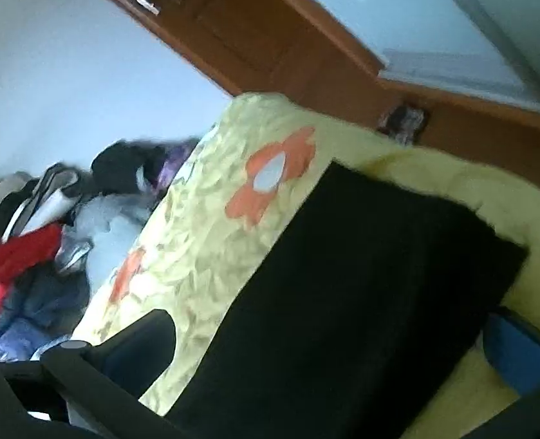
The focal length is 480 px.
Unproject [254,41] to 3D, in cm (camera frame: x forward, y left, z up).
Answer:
(240.6, 9.7, 92.8)

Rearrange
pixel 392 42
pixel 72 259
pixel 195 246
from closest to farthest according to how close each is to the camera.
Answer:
pixel 195 246 < pixel 392 42 < pixel 72 259

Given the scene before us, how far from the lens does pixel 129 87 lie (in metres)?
2.389

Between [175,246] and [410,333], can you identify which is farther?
[175,246]

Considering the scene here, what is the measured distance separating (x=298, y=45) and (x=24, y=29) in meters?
1.493

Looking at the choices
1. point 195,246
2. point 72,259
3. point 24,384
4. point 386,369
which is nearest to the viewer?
point 24,384

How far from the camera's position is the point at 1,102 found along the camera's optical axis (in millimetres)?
2267

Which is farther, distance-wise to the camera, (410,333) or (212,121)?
(212,121)

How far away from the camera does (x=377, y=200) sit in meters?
0.171

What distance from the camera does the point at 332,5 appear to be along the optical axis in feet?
4.141

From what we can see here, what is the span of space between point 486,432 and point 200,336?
0.255 m

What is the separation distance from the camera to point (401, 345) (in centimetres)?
12.9

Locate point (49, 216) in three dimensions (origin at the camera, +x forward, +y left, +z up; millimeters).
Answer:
(2103, 1045, 6)

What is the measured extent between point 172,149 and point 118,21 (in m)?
0.747

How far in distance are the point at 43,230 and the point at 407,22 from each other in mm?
1828

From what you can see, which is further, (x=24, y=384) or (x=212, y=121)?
(x=212, y=121)

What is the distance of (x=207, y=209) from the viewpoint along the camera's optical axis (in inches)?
16.96

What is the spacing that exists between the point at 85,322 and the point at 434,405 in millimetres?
645

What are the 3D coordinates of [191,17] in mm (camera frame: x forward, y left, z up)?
(2310, 427, 1033)

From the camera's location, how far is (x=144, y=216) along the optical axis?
210.4 cm

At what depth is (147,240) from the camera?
58.2 cm

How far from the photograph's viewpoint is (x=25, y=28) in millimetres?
2173

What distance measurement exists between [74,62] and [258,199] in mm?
2348
